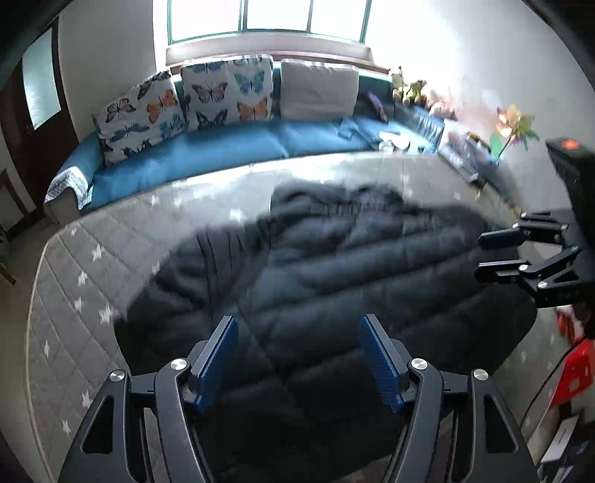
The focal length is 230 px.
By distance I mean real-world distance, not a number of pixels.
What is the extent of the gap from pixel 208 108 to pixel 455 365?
1.64 m

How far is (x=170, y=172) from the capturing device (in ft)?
3.23

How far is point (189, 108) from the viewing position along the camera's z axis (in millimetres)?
1126

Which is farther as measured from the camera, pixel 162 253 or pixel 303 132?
pixel 303 132

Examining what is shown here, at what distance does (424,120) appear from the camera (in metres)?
1.42

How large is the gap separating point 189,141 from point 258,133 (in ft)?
1.44

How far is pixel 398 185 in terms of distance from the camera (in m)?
0.41

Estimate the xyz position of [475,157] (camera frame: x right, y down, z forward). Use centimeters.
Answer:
(119.1, -65.0, 107.9)

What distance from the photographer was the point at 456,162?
56.2 centimetres

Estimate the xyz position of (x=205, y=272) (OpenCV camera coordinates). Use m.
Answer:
(-0.091, 0.017, 0.211)

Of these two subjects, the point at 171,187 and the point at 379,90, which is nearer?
the point at 171,187

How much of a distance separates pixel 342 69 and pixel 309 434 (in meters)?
1.89

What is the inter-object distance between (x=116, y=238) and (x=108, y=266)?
5.8 centimetres

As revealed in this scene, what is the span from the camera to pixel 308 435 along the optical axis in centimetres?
13.3

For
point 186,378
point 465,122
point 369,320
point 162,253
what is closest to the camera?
point 186,378

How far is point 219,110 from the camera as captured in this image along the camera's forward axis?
47.93 inches

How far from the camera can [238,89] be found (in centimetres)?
114.6

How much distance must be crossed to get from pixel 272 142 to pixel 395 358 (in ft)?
4.42

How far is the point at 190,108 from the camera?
1130 millimetres

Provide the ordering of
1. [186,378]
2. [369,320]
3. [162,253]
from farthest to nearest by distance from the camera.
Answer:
[162,253] → [369,320] → [186,378]

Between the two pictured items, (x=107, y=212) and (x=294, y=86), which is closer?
(x=107, y=212)

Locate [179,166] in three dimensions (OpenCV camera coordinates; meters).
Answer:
(-0.617, -0.463, 1.016)

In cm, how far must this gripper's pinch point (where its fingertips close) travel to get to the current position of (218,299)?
9.8

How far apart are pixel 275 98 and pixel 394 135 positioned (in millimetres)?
909

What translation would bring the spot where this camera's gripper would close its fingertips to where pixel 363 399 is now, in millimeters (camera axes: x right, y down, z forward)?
(53, 82, 22)

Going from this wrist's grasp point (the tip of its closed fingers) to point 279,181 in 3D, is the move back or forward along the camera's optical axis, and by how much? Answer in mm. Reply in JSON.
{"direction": "forward", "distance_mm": 254}

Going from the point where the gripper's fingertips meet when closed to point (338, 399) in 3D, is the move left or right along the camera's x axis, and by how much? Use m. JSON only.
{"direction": "right", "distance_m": 0.033}
